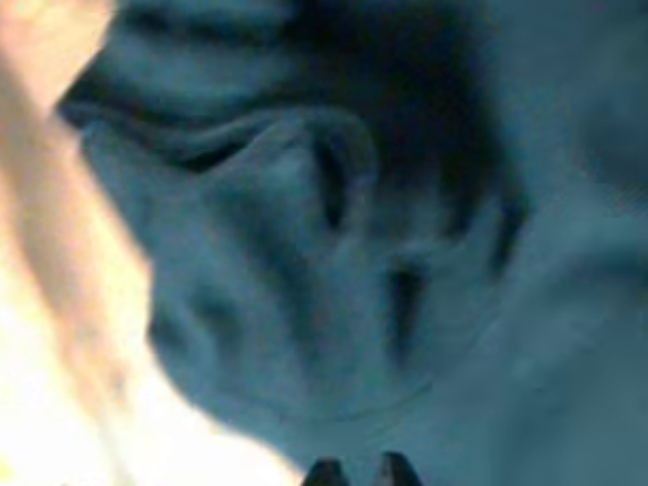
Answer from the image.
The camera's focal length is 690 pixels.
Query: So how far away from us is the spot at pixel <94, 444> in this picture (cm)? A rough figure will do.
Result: 52
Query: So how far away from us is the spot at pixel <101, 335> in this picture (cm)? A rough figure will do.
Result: 43
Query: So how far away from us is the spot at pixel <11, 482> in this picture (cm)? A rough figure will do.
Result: 90
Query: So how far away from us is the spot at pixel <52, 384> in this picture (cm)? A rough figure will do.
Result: 57
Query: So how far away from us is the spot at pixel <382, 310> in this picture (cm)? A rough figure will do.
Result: 19
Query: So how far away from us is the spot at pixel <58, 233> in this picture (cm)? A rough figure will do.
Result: 43
